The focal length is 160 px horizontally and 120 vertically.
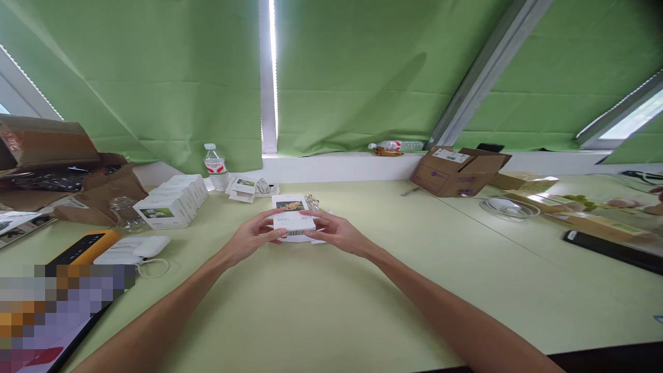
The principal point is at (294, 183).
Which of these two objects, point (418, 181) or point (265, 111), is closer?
point (265, 111)

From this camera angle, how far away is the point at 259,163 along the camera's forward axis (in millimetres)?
602

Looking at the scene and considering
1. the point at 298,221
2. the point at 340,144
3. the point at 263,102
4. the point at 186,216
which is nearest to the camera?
the point at 298,221

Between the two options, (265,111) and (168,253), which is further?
(265,111)

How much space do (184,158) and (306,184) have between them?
437 mm

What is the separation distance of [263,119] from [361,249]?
22.54 inches

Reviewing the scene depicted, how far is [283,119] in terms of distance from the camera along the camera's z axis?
60.5 cm

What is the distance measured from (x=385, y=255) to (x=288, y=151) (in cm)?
53.9

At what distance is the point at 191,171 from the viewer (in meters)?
0.548

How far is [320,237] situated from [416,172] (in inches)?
24.43

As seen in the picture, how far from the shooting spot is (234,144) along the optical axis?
1.755 feet

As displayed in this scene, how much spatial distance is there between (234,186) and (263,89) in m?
0.420

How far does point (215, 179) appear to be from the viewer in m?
0.617

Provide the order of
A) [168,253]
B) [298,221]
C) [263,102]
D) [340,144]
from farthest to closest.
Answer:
[340,144]
[263,102]
[168,253]
[298,221]

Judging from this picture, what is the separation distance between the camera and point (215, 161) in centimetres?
53.3

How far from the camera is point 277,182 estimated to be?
62.8cm

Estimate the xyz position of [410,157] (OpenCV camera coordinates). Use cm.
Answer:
(45.3, -13.3, 63.1)

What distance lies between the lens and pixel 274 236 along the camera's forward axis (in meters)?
0.282

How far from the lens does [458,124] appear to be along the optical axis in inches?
24.75

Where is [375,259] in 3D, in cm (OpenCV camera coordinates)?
(13.3, 16.7, 26.6)

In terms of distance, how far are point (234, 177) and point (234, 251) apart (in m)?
0.417

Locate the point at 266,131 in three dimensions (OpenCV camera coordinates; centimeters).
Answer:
(-10.3, -25.0, 59.5)

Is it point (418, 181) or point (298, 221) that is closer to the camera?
point (298, 221)
